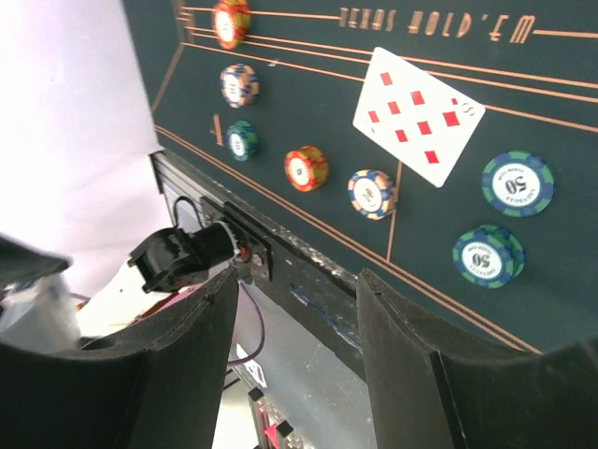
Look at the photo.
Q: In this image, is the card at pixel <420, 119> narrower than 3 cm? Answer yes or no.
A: no
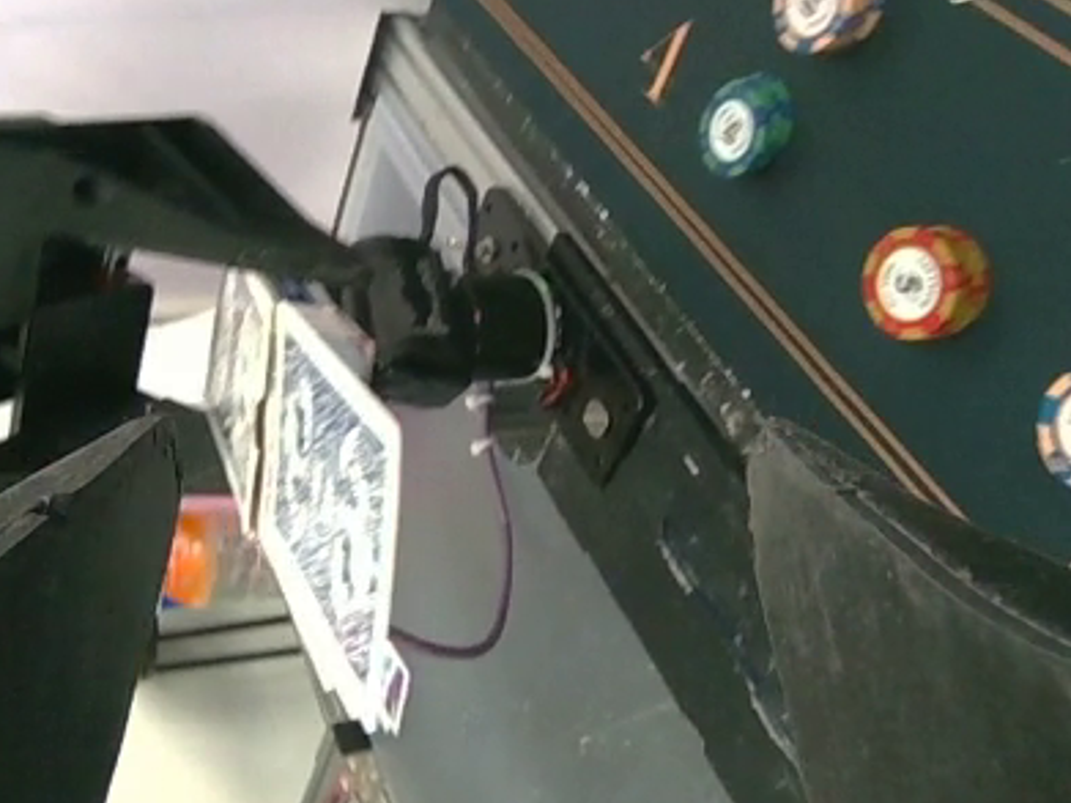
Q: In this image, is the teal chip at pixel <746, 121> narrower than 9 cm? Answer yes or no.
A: yes
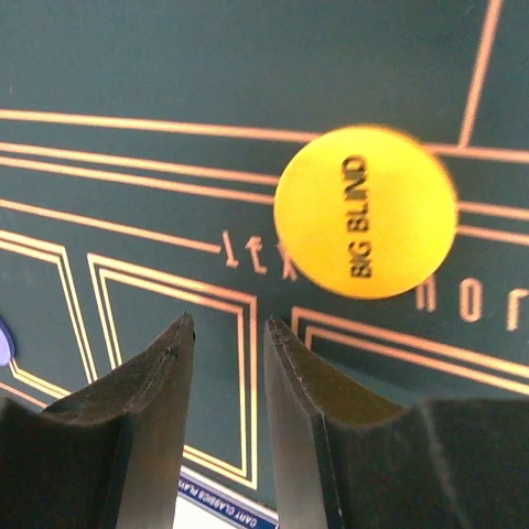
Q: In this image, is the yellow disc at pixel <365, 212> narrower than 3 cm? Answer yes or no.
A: no
